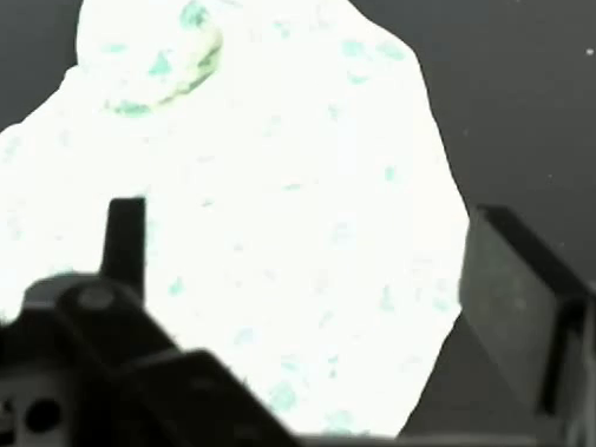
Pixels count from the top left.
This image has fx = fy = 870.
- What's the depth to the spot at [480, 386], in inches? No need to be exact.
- Roughly 15 inches.
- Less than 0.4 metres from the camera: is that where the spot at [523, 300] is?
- Yep.
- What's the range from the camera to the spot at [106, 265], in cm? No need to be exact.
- Roughly 14 centimetres.
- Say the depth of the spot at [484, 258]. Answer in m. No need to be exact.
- Roughly 0.16 metres.
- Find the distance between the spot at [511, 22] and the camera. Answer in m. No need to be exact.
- Roughly 0.36 metres.
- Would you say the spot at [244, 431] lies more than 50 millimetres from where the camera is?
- Yep.
